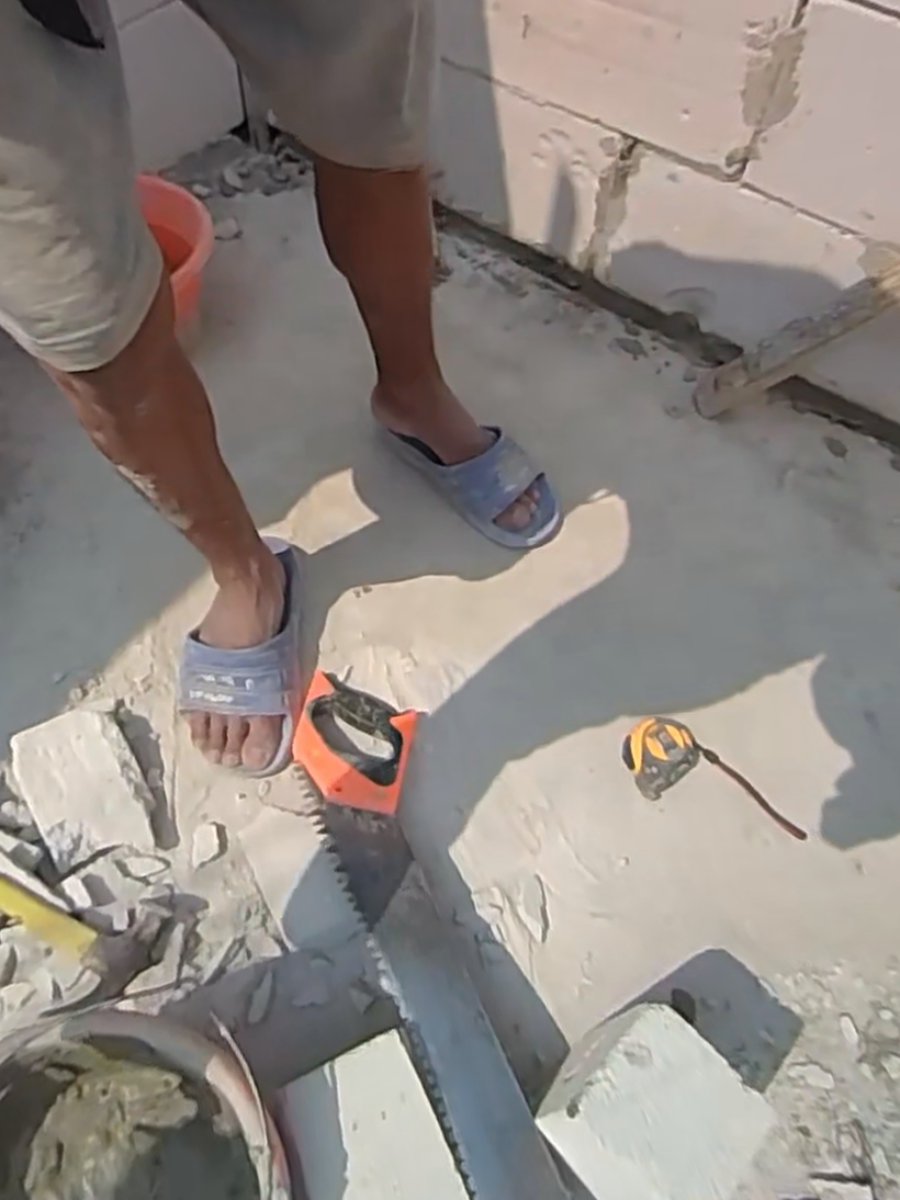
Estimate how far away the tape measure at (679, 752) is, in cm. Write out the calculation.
Opposite edges: (658, 716), (800, 840)
Actual size ≈ 18.8 cm
Size in pixels = √((800 - 658)² + (840 - 716)²) = 189 px
Focal length ≈ 830 px
Distance = focal length × actual size / size in pixels = 830 × 18.8 / 189 = 82.6 cm
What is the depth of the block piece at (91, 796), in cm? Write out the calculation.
Opposite edges: (84, 707), (145, 853)
Actual size ≈ 14.7 cm
Size in pixels = √((145 - 84)² + (853 - 707)²) = 158 px
Distance = focal length × actual size / size in pixels = 830 × 14.7 / 158 = 77.2 cm
